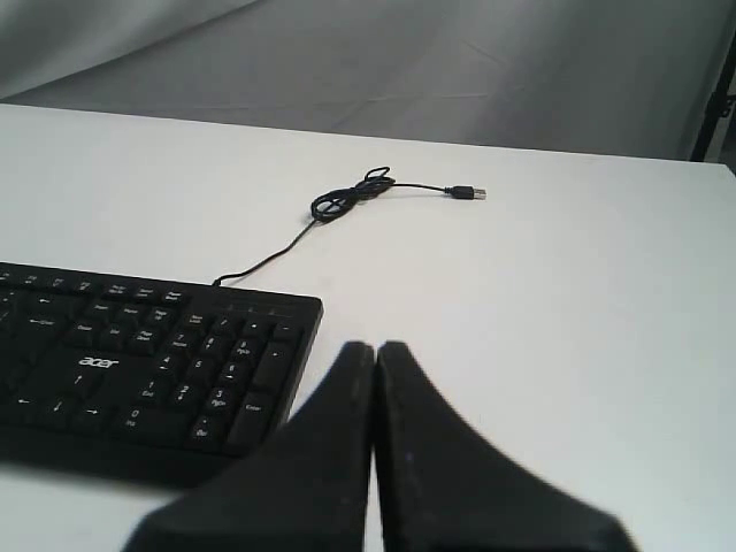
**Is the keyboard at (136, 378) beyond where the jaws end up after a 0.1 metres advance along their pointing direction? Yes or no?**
Yes.

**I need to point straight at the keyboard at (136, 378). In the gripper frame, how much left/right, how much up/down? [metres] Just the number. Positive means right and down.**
-0.12, 0.10

